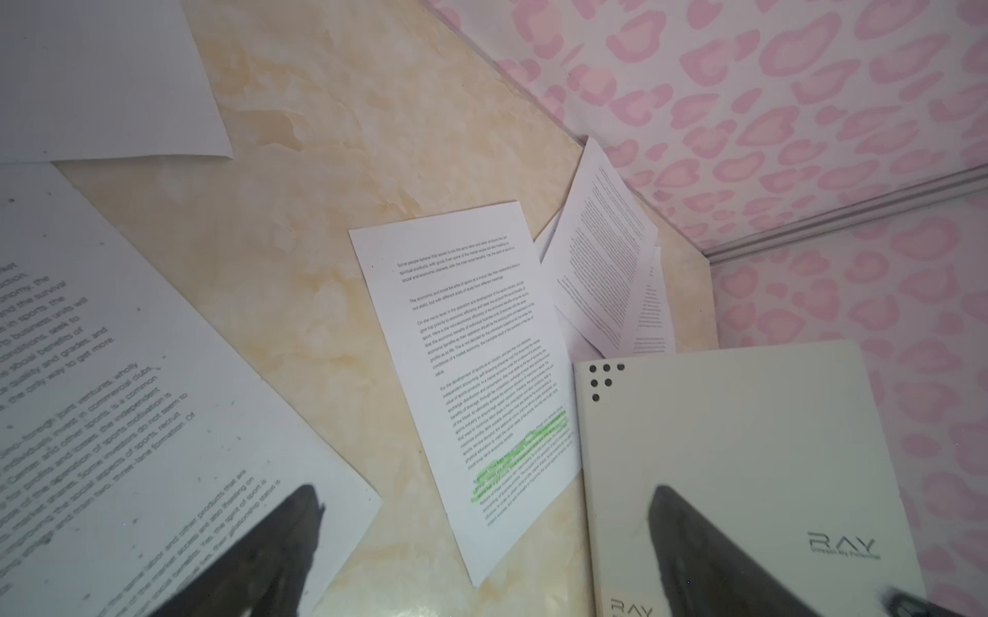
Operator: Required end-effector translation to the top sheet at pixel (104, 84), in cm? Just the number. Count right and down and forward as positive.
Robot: [-21.8, -10.7, 17.7]
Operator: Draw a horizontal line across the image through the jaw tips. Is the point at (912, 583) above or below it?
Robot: below
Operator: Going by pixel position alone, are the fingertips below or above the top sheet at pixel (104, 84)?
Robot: below
